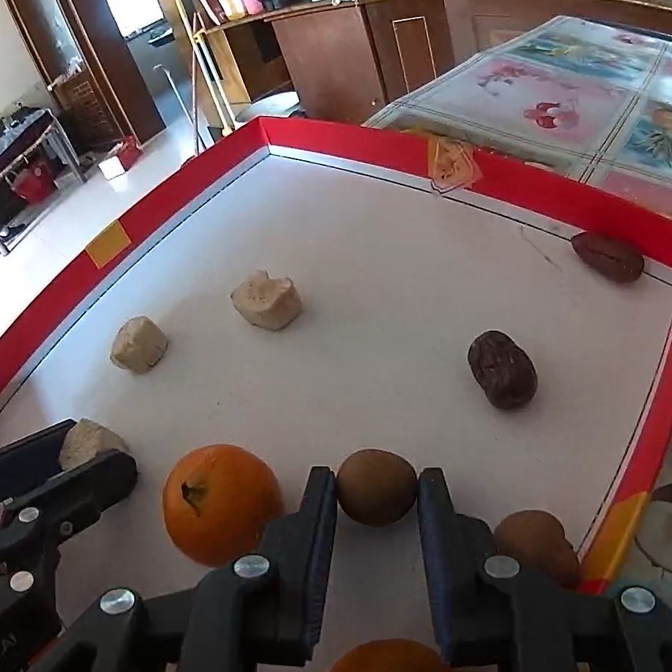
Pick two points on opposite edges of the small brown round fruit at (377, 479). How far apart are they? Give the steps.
Actual size ~ 2.1 cm
Edges: (377, 449), (377, 526)
Apparent size = 526 - 449 = 77 px
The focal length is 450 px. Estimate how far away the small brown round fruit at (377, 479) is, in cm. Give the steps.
Distance = focal length * actual size / apparent size = 450 * 2.1 / 77 = 12.3 cm
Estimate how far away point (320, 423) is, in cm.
14.8
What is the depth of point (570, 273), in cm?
16.9
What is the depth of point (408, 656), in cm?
8.4
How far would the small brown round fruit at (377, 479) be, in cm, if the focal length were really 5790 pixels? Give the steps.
Distance = focal length * actual size / apparent size = 5790 * 2.1 / 77 = 157.9 cm
